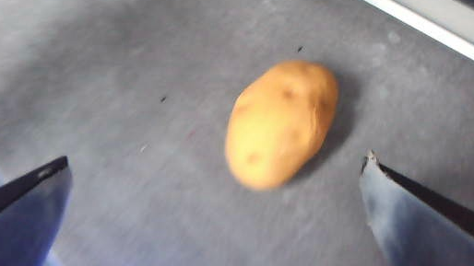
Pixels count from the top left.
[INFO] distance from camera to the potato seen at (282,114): 26.2cm
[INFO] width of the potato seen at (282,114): 6.3cm
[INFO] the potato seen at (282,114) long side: 9.3cm
